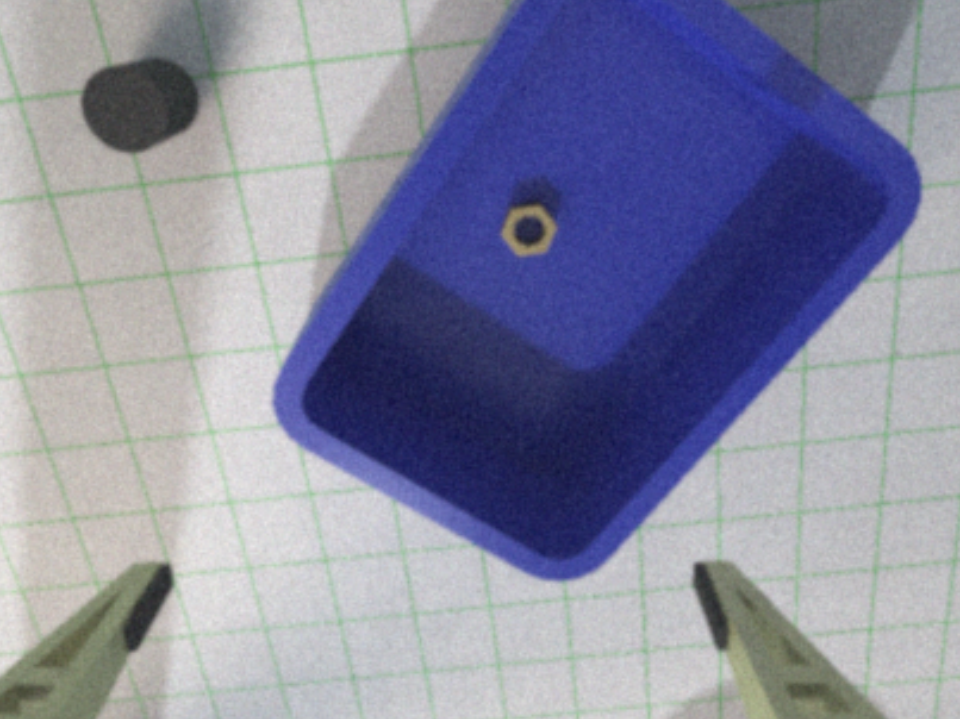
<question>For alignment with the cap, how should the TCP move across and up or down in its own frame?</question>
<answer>Left: 0.071 m / up: 0.075 m</answer>
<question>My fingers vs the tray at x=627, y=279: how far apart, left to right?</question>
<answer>Right: 0.049 m</answer>
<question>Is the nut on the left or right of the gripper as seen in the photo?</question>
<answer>Right</answer>
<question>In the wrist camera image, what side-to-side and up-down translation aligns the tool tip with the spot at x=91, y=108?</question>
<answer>Left: 0.082 m / up: 0.074 m</answer>
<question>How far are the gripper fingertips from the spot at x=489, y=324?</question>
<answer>0.099 m</answer>
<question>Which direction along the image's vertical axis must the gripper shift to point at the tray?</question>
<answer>Up</answer>
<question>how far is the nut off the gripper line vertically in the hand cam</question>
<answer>Up: 0.038 m</answer>
